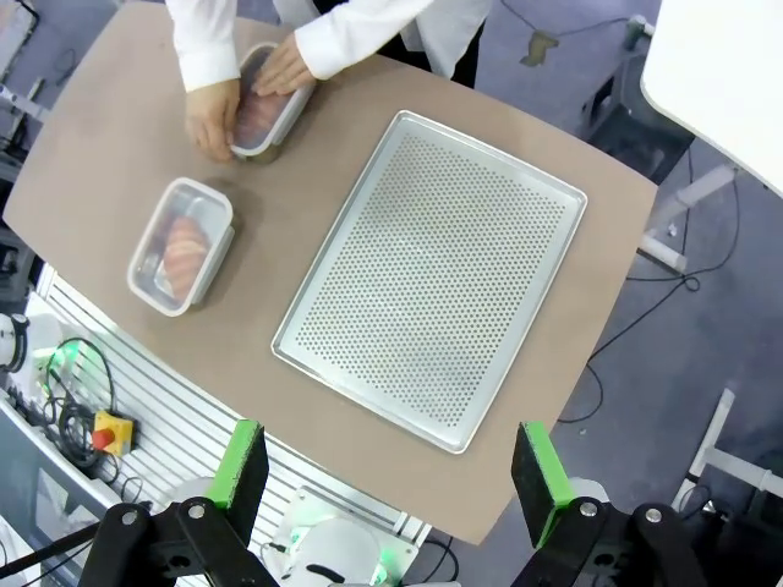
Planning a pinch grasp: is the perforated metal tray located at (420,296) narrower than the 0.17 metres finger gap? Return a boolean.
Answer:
False
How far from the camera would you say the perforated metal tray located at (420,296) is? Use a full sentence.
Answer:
The camera sees the perforated metal tray located at (420,296) at a depth of 60.9 centimetres.
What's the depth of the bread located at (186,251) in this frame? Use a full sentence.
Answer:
The bread located at (186,251) appears at a camera distance of 61.6 centimetres.
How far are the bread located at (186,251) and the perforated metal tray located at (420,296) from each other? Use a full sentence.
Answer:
In the real scene, the bread located at (186,251) and the perforated metal tray located at (420,296) are separated by 35.3 centimetres, point to point.
